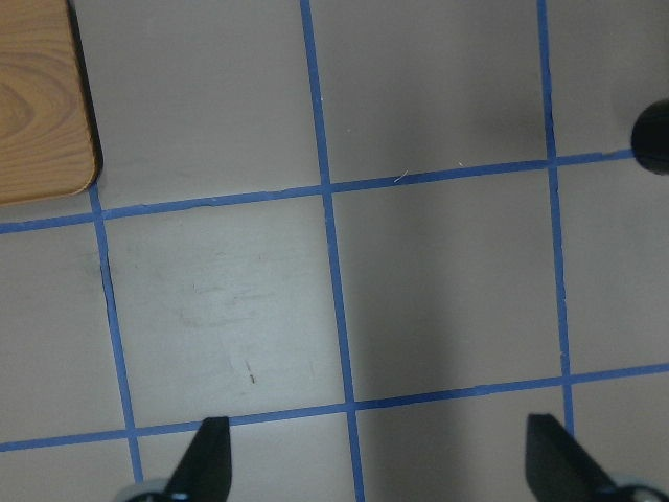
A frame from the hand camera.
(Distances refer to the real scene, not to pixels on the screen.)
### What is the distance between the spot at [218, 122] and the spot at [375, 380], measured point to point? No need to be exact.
13 inches.

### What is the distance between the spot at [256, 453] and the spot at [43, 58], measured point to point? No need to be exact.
19 inches.

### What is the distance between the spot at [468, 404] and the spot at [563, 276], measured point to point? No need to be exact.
7 inches.

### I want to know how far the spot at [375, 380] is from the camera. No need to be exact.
21 inches.

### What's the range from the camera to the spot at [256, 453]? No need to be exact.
21 inches.

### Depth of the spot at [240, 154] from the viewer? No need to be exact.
20 inches.

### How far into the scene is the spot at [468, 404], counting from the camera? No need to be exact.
21 inches.

